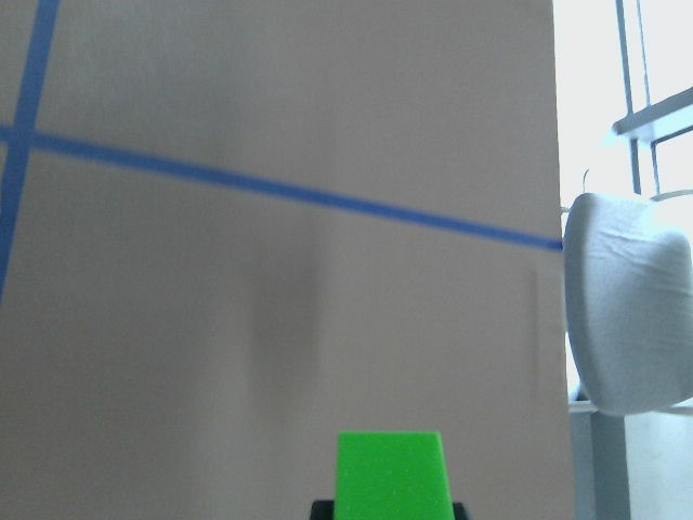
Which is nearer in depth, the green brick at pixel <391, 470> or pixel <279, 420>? the green brick at pixel <391, 470>
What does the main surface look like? It is a plain grey-brown surface with blue lines across it.
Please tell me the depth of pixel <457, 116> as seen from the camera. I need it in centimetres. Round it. about 45 centimeters
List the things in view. Green block, blue lines, pale padded object, metal frame
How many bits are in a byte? Eight bits
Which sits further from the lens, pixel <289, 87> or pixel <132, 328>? pixel <289, 87>
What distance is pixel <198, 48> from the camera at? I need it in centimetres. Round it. about 35 centimeters
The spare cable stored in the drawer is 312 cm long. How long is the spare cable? 312 cm
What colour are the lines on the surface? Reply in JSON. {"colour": "blue"}
